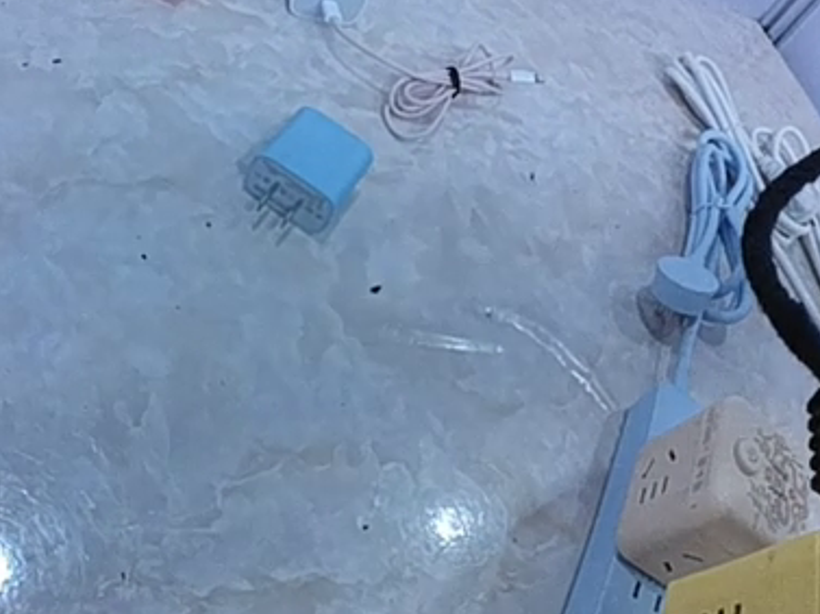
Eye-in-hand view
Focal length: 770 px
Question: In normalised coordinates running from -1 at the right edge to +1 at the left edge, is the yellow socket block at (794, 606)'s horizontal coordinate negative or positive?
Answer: negative

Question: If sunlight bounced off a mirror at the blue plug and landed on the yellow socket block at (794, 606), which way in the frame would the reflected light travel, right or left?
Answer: right

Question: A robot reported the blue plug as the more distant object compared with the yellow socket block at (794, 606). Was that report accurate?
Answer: yes

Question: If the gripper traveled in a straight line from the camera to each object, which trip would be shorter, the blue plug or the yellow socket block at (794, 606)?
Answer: the yellow socket block

